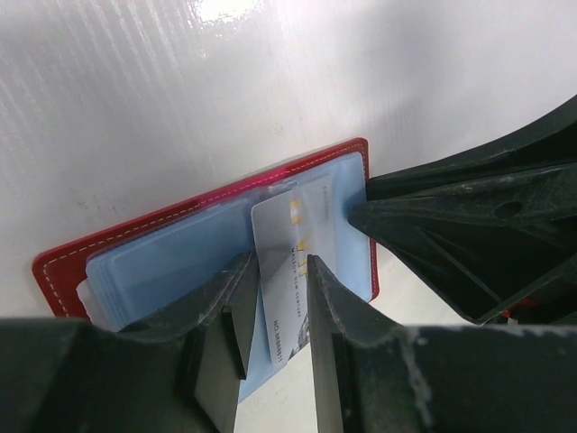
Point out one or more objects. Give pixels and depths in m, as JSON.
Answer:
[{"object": "credit card", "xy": [293, 236], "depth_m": 0.174}, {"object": "card holder", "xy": [154, 228], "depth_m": 0.135}]

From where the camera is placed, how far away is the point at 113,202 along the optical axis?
0.126 metres

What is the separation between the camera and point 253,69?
0.476 feet

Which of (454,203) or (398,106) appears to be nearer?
(454,203)

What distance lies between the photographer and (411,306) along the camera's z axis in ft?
0.935

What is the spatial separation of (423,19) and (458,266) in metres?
0.144

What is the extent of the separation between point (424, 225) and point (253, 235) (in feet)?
0.266

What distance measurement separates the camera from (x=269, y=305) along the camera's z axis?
6.83 inches

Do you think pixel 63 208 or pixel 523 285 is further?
pixel 523 285

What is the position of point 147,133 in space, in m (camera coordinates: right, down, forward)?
(-0.048, -0.031, 0.126)

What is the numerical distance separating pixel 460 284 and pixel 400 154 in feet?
0.294

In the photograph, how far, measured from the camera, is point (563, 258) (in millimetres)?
132

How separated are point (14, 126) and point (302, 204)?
11.4 centimetres

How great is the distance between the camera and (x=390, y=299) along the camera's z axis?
0.851 ft

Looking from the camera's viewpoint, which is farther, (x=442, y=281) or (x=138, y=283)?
(x=442, y=281)

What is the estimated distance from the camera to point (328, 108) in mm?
175

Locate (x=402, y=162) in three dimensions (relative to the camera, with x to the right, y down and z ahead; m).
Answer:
(0.076, -0.037, 0.225)

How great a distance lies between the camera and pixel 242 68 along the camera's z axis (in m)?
0.142
